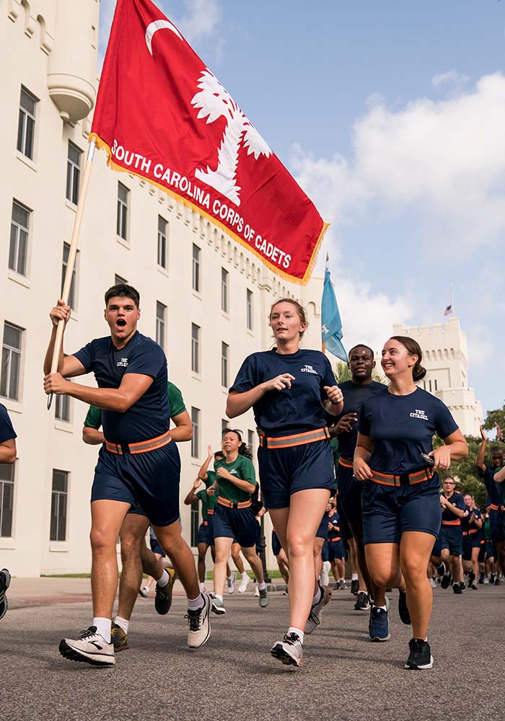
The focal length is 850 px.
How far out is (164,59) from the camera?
810cm

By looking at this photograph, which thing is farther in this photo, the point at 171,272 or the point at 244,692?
the point at 171,272

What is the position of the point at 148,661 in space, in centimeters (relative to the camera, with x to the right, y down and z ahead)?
(-63, 181, 511)

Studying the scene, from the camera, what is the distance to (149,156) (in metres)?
7.81

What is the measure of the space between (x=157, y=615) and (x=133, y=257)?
2057 centimetres

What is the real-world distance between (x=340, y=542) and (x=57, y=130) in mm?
14812

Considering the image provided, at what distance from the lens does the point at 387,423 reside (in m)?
5.61

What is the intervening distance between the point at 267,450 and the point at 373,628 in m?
1.90

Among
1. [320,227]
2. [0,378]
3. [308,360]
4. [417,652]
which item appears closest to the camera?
[417,652]

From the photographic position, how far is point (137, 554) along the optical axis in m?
5.88

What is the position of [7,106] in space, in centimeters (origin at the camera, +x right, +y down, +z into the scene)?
(-647, -671, 2239)

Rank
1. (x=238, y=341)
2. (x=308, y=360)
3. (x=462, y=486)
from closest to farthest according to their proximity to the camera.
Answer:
(x=308, y=360)
(x=238, y=341)
(x=462, y=486)

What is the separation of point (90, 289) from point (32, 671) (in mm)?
21903

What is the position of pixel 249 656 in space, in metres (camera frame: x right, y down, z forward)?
(-0.02, 1.89, 5.41)

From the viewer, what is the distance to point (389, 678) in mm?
4543

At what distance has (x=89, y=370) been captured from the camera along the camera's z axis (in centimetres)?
570

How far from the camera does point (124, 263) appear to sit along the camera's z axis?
92.8ft

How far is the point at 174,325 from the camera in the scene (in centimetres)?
3178

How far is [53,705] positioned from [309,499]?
2.23 meters

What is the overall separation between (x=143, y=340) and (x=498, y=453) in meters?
9.21

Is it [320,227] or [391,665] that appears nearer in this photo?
[391,665]

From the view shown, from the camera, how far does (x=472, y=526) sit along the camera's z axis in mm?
20109

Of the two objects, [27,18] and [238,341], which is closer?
[27,18]
